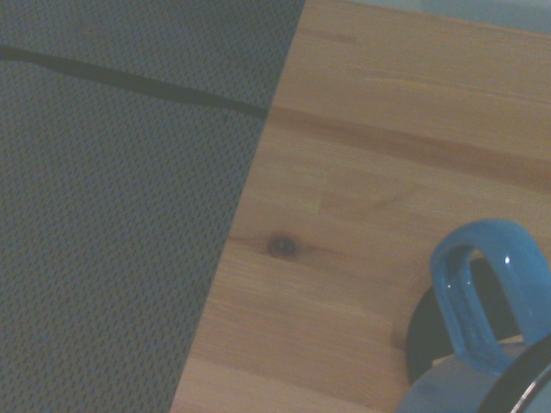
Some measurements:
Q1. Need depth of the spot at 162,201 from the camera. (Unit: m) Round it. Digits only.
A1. 1.40

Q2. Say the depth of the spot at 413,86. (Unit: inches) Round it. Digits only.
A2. 22

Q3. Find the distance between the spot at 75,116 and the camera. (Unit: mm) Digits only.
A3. 1514

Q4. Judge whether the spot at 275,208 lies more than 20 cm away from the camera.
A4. yes

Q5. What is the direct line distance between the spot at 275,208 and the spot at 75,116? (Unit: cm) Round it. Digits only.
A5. 113

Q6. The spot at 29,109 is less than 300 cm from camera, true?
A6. yes

